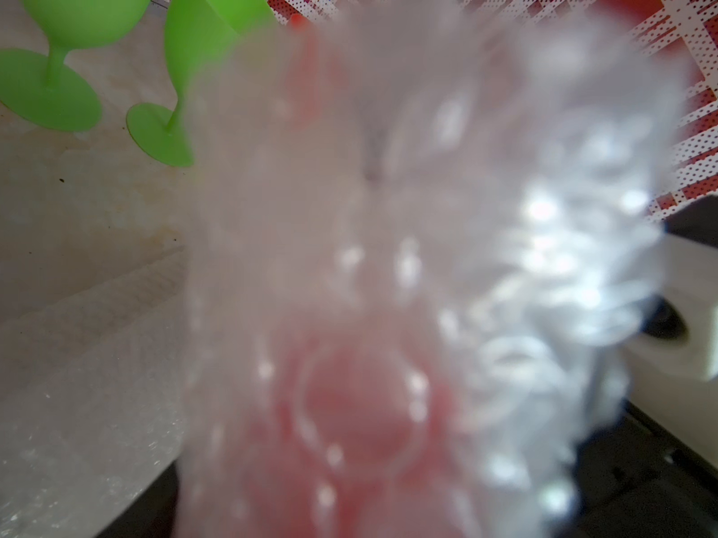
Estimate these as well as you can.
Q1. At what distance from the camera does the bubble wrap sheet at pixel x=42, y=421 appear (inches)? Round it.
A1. The bubble wrap sheet at pixel x=42, y=421 sits about 7 inches away.

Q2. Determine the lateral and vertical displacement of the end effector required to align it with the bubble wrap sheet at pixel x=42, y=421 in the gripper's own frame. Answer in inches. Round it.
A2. In the end effector's frame, pointing the fingers straight at the bubble wrap sheet at pixel x=42, y=421 calls for a shift of 7 inches left and 3 inches down.

